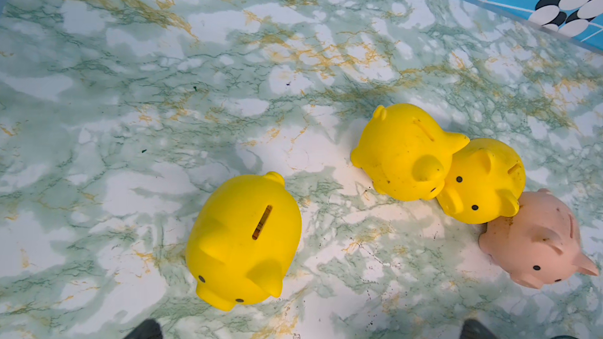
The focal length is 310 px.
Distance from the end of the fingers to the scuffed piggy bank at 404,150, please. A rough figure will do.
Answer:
~28cm
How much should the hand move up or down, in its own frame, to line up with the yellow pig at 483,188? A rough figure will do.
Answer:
Down: 10cm
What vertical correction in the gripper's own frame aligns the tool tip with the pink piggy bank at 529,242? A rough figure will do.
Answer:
Down: 17cm
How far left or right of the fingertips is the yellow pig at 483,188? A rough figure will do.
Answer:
Right: 21cm
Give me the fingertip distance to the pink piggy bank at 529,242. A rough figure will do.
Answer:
~40cm
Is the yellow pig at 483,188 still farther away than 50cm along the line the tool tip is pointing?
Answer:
Nope
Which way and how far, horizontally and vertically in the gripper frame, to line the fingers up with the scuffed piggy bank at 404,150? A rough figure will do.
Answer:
Right: 11cm, down: 5cm
